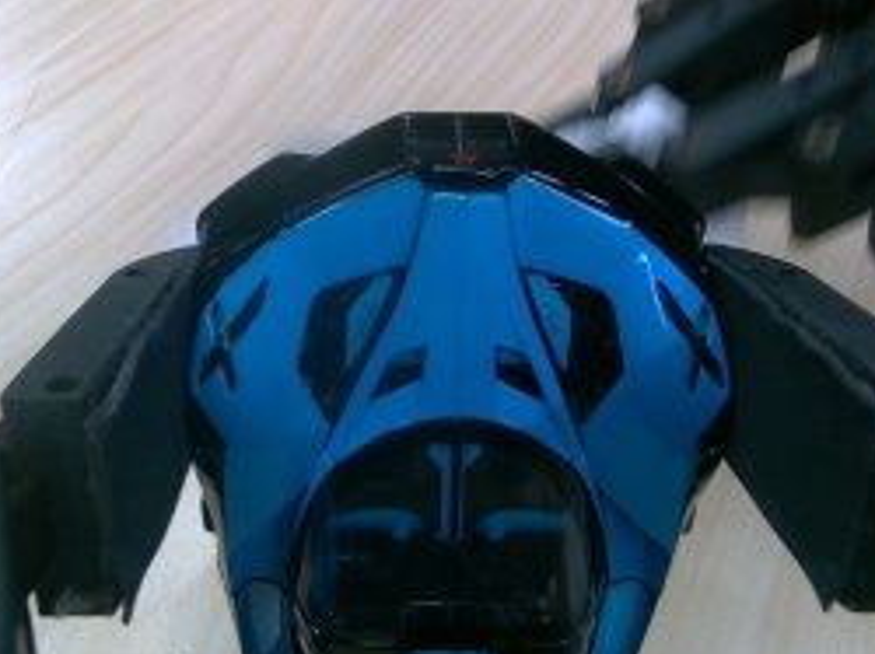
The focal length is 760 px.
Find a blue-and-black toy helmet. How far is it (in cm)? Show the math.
Pixel: (456, 372)
Edge pixels: (190, 391), (726, 391)
Apparent span = 726 - 190 = 536 px
Actual span ≈ 5.7 cm
Depth = focal length · actual span / apparent span = 760 · 5.7 / 536 = 8.1 cm
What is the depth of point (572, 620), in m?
0.08
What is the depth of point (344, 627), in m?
0.08
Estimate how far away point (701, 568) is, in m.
0.22
